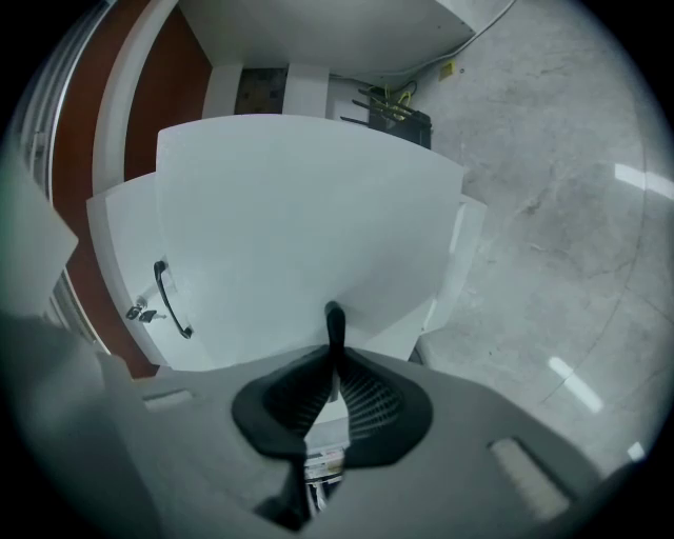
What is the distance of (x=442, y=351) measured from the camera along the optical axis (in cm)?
40.2

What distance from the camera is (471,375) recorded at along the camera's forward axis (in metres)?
0.287

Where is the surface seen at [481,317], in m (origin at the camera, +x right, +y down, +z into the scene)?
(0.353, 0.116, 0.303)

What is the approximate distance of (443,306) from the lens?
1.183 feet

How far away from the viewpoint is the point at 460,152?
30.0 centimetres

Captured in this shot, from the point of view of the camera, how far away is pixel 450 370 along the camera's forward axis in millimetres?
366

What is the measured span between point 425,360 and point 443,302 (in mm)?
250

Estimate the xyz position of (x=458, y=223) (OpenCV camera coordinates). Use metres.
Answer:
(0.245, -0.092, 0.271)

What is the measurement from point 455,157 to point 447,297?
1.214ft

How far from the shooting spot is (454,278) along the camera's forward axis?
33.0 centimetres

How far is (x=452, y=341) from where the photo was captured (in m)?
0.376

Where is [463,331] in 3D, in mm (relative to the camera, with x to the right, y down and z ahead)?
(339, 163, 346)

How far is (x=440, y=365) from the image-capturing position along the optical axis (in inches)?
15.84

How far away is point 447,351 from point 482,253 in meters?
0.293

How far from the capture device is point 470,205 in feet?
0.858
